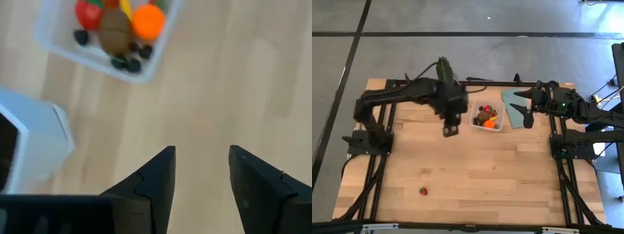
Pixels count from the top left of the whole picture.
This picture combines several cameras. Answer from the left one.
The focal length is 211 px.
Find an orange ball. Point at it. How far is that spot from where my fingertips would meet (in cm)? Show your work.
Where the fingertips would meet: pixel (204, 156), depth ~ 11.0 cm
Orange ball: pixel (147, 21), depth ~ 32.3 cm
Forward = object depth - fingertip depth = 32.3 - 11.0 = 21.3 cm
Right of the fingertips ~ -6.7 cm
Down from the fingertips ~ -17.0 cm
Distance = sqrt(forward**2 + right**2 + down**2) = sqrt(21.3**2 + (-6.7)**2 + (-17.0)**2) = 28.1 cm
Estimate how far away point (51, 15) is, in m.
0.369
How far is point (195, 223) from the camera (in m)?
0.372
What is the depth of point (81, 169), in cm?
36.5
